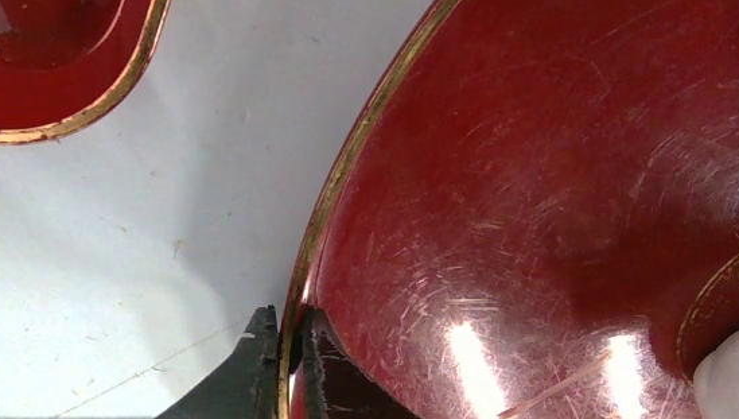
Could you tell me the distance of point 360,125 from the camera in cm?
12.8

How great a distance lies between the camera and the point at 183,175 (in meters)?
0.129

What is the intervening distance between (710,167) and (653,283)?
33 millimetres

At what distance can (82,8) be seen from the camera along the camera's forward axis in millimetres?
108

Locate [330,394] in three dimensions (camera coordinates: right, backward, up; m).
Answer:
(-0.006, -0.087, -0.028)

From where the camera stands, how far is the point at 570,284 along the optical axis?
6.23 inches

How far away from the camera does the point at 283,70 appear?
0.402 ft

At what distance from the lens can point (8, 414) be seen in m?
0.153

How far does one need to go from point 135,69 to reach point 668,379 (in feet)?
0.562

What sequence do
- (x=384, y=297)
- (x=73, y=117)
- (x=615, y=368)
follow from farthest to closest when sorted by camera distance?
1. (x=615, y=368)
2. (x=384, y=297)
3. (x=73, y=117)

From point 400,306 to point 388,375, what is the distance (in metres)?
0.023

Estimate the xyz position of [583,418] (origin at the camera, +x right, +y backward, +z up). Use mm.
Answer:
(66, -184, -65)

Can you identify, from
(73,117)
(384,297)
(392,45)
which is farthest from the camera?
(384,297)

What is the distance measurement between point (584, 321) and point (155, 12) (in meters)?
0.134

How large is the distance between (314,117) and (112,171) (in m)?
0.047

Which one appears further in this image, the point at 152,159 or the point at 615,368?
the point at 615,368

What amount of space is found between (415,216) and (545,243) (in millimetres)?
36

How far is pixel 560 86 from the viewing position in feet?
0.434

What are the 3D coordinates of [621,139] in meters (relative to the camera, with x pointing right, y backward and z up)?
(0.057, -0.141, 0.016)

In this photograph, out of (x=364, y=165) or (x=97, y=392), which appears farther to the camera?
(x=97, y=392)

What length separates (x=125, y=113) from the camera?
12.0 cm

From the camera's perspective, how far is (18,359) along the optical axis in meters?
0.144

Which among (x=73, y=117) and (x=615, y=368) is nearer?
(x=73, y=117)
